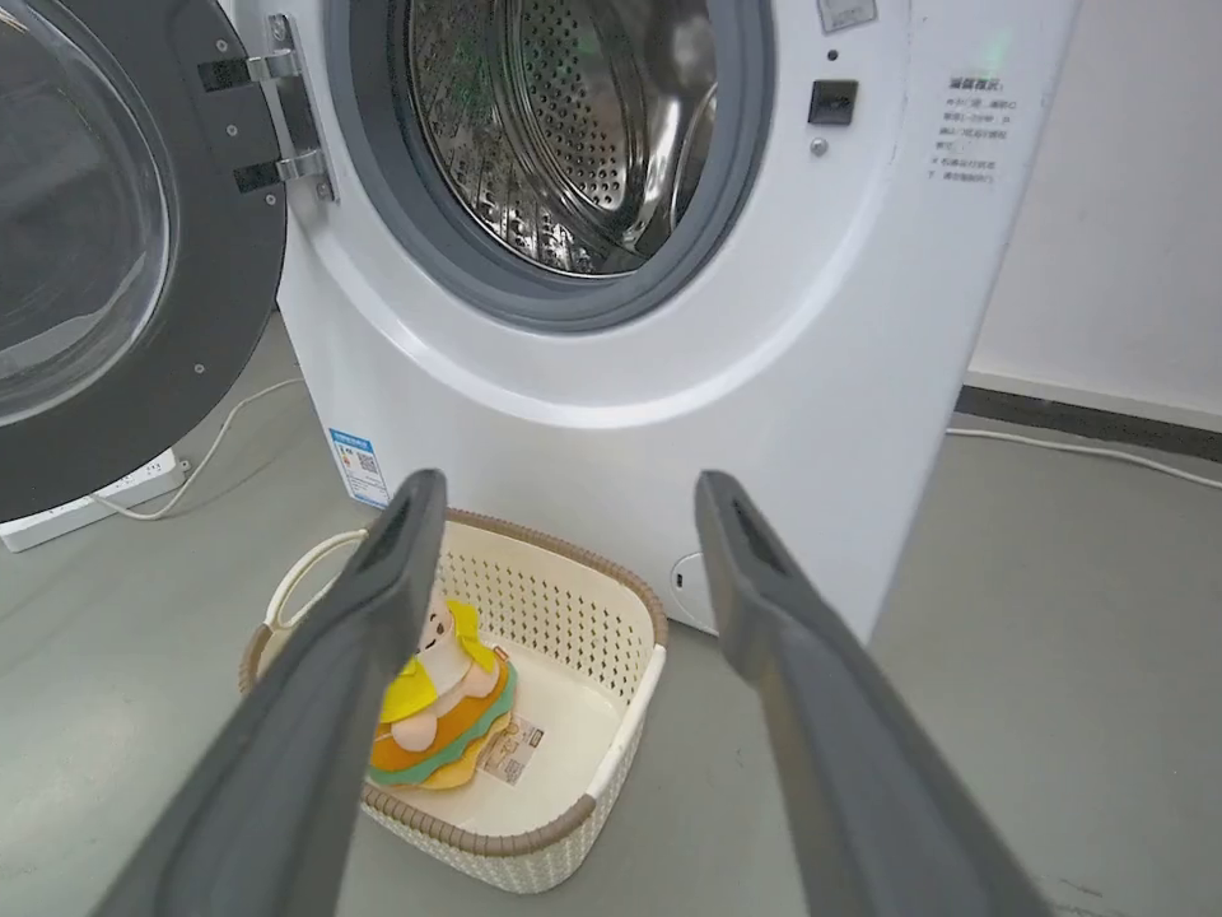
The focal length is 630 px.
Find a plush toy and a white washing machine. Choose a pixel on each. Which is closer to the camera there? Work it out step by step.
Plush toy: pixel (446, 704), depth ~ 49.8 cm
White washing machine: pixel (643, 208), depth ~ 79.1 cm
Compare the depths: 49.8 < 79.1
Closer to the camera: plush toy
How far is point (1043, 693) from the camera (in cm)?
55.0
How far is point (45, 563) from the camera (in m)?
0.814
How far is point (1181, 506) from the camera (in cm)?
70.3
